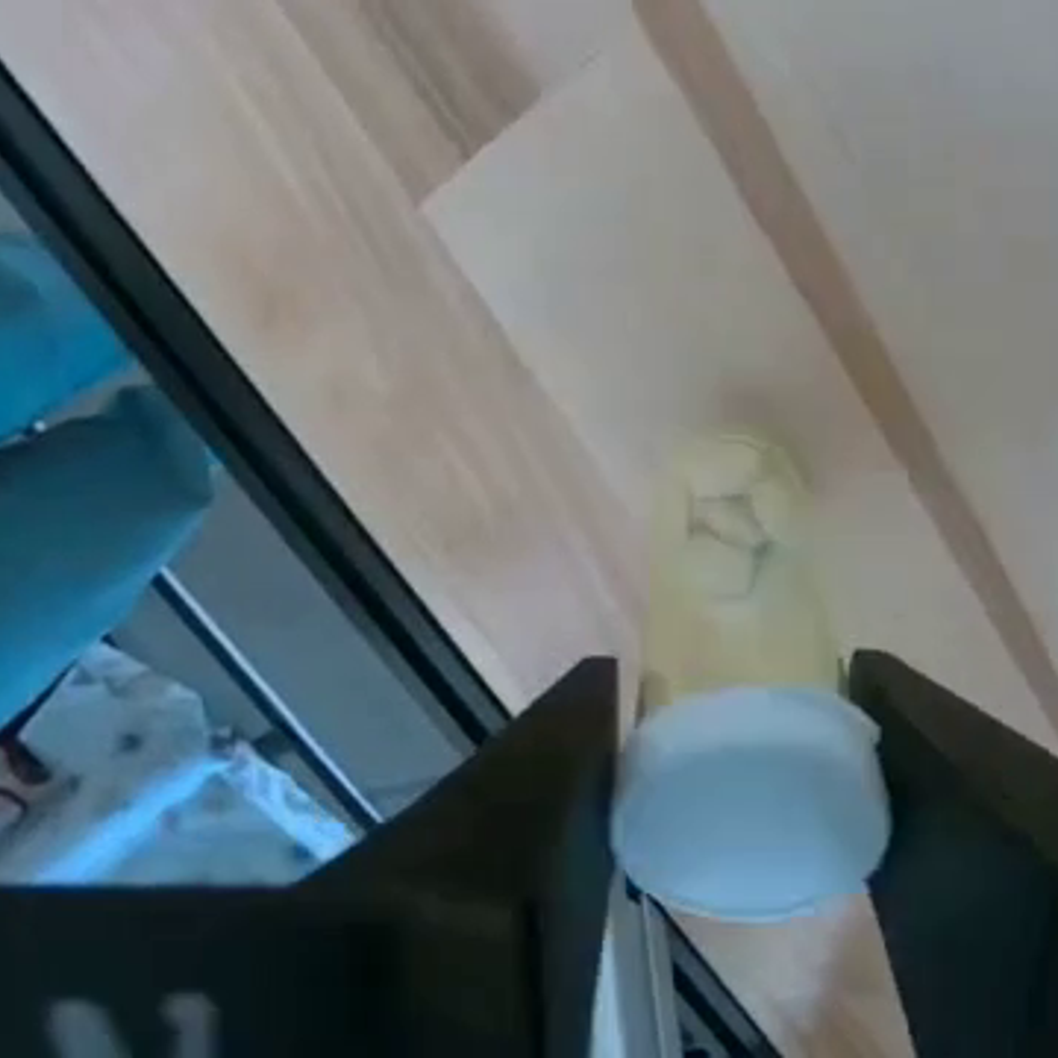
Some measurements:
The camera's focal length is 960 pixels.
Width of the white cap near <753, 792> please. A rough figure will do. 25 mm
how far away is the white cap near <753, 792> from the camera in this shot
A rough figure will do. 86 mm
